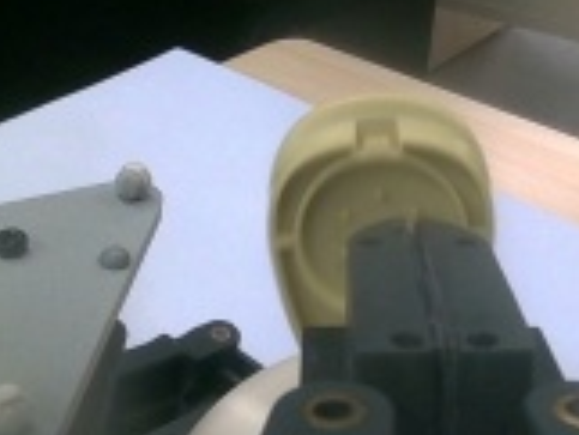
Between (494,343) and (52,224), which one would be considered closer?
(494,343)

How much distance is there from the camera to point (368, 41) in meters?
1.296

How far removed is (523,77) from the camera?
1.861m

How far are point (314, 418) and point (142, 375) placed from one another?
0.106 meters

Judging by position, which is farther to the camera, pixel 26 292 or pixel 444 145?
pixel 444 145

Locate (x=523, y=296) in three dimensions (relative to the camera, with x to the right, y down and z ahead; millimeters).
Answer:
(97, 33, 317)

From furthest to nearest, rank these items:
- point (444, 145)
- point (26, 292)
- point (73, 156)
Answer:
point (73, 156), point (444, 145), point (26, 292)

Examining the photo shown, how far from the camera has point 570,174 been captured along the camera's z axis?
42.4 centimetres

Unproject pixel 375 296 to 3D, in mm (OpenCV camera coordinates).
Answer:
(10, 9, 89)

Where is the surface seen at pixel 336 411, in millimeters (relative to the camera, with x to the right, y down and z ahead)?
(4, 18, 72)

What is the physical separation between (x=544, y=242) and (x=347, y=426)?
11.70 inches

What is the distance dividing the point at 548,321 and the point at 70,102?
1.083ft

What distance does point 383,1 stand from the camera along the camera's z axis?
4.240ft

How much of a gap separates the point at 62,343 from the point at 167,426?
73 millimetres

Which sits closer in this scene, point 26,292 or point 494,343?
point 494,343

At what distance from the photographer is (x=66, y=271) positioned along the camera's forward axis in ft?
0.352

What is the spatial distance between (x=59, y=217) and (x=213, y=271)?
234 millimetres

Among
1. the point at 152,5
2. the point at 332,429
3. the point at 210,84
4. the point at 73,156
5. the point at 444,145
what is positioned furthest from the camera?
the point at 152,5

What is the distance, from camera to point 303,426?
6.8 cm

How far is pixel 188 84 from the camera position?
1.662 ft

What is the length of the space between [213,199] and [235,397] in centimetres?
27.6

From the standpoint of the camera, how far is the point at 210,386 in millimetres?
182

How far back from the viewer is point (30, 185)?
1.395ft
